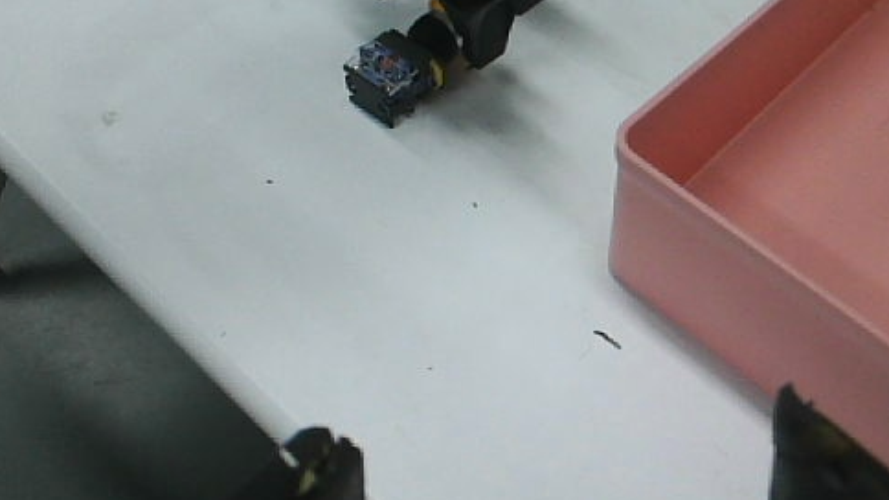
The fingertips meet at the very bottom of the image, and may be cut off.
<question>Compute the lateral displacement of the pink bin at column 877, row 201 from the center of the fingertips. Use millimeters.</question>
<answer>Right by 177mm.</answer>
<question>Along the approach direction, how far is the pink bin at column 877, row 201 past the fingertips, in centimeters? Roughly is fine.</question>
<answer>About 38cm.</answer>
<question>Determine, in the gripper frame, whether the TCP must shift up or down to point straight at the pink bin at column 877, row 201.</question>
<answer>Down.</answer>
